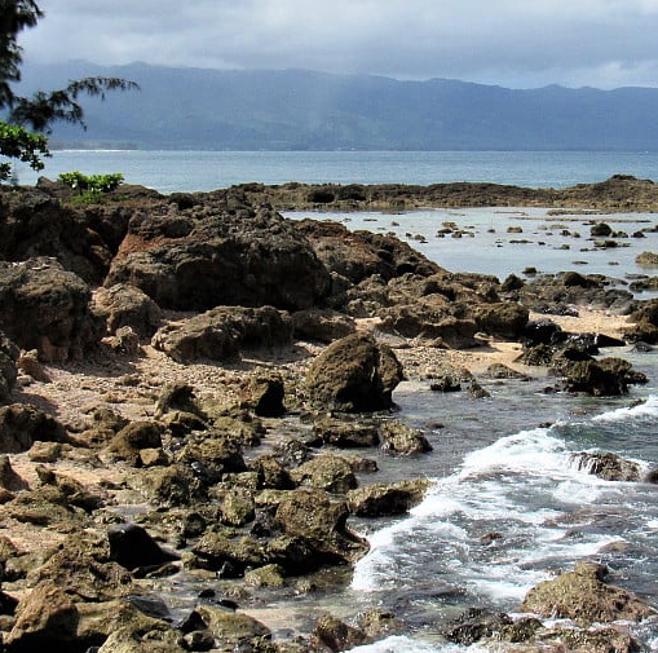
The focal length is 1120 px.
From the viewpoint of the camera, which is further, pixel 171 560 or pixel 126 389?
pixel 126 389

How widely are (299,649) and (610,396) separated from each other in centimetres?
1448

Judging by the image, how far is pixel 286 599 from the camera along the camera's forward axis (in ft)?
40.2

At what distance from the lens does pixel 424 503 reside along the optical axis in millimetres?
15841

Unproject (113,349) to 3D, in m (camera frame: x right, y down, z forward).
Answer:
(-4.47, 0.48, 23.52)

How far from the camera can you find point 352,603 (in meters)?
12.2

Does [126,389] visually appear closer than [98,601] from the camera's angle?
No

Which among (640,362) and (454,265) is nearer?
(640,362)

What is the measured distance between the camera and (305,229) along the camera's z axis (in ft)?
136

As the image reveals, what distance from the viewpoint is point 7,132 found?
105ft

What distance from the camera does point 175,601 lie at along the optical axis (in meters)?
12.0

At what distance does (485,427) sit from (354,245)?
18526mm

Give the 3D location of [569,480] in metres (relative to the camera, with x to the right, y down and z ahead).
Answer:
(3.72, 2.38, 17.23)

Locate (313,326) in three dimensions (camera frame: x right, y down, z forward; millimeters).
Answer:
(-378, 0, 27716)

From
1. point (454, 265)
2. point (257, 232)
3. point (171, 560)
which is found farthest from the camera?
point (454, 265)

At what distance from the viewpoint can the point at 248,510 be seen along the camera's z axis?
14728 millimetres

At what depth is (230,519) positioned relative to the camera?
14.6 metres

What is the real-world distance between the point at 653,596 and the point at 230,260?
18307 mm

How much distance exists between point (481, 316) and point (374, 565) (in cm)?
1725

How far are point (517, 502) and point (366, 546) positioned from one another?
3082 millimetres

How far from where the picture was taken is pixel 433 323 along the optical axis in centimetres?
2846

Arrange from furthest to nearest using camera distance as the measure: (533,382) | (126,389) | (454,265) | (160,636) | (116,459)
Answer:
(454,265) → (533,382) → (126,389) → (116,459) → (160,636)

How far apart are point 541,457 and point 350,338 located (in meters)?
5.42
